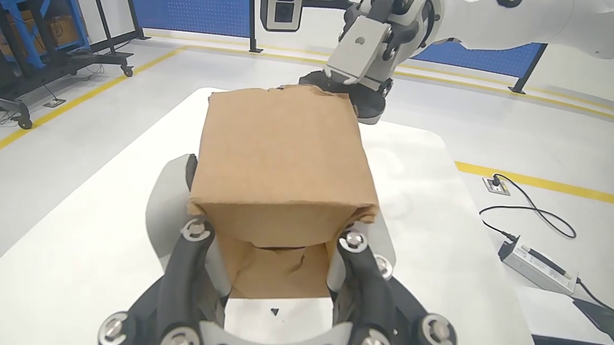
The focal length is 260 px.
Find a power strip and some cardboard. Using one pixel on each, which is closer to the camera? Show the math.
Power strip: pixel (516, 255), depth: about 97.0 cm
Cardboard: pixel (282, 177), depth: about 9.4 cm
Compare the depths: 9.4 < 97.0
Answer: cardboard
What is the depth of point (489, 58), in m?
2.480
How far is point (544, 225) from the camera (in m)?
1.170
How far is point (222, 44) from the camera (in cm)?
303.8
